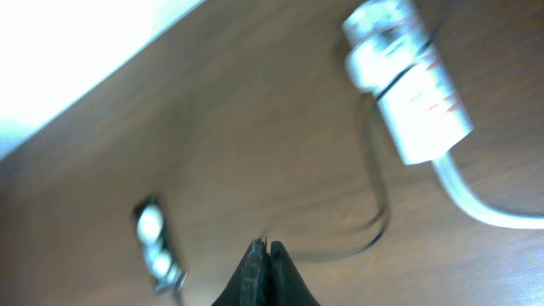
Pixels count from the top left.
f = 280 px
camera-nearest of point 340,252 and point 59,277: Point 340,252.
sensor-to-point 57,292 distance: 61.5 centimeters.
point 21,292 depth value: 67.2 centimeters.
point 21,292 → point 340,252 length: 79.3 centimeters.
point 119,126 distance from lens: 57.3 centimeters.
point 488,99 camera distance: 31.4 centimeters.
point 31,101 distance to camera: 61.6 centimeters.
